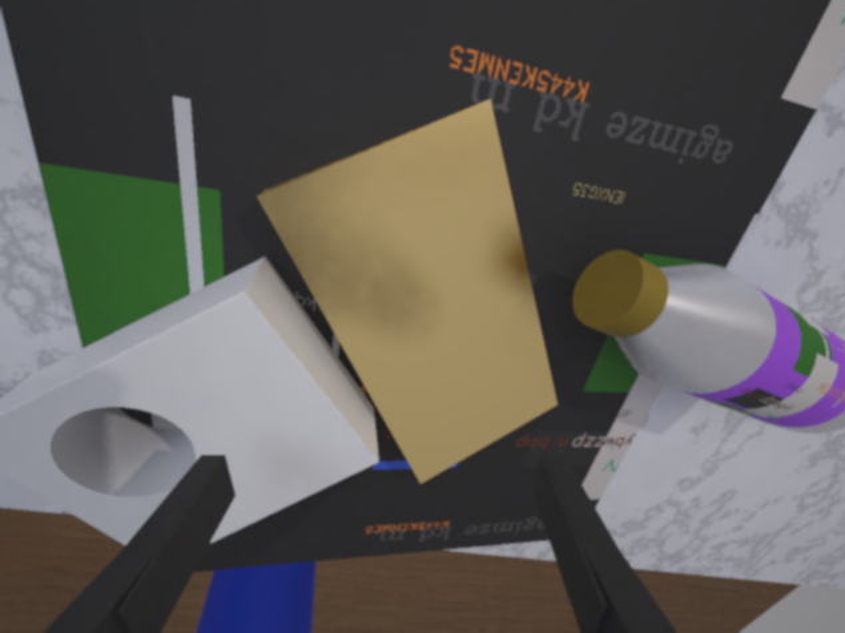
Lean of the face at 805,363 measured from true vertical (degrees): 71
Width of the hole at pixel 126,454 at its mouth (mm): 40
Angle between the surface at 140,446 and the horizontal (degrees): 90
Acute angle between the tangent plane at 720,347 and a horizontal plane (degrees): 25
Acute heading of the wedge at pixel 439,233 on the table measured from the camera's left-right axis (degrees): 70
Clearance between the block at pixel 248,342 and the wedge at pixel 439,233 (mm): 5
